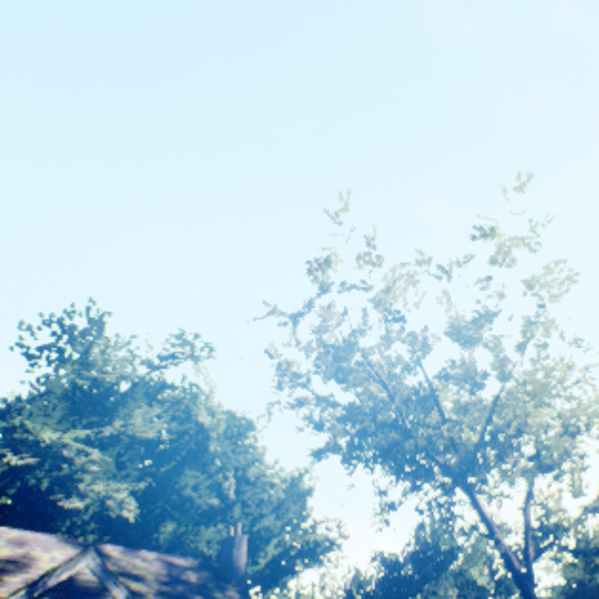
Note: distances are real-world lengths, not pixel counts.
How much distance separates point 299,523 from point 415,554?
21668 mm

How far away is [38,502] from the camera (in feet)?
143

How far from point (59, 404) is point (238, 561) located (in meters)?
24.6

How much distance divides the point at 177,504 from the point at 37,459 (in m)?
12.2

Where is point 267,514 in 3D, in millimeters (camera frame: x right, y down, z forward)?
(-2609, 20727, 57214)

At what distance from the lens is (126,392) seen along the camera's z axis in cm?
4952

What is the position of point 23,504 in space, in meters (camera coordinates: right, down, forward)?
(-18.17, 14.44, 44.25)

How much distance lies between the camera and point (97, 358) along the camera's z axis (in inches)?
1901

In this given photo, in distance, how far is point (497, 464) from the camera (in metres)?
31.1

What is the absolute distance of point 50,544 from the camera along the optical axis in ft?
72.0

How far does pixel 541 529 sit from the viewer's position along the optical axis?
21818 mm

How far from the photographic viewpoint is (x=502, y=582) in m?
73.3

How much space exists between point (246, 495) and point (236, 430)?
594 cm

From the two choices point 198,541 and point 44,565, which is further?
point 198,541

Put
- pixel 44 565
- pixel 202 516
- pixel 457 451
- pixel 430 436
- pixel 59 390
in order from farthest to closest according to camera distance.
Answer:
pixel 59 390, pixel 202 516, pixel 457 451, pixel 430 436, pixel 44 565

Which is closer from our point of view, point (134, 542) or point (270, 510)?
point (134, 542)

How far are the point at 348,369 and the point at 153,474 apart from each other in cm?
3283

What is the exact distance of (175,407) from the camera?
5509cm

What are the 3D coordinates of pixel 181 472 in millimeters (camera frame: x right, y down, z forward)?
(-9834, 15781, 55083)

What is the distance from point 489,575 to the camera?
243ft

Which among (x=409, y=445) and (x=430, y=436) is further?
(x=409, y=445)

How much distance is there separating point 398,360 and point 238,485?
35.9 meters

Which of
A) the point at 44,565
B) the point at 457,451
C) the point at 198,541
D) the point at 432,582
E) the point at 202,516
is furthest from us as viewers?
the point at 432,582
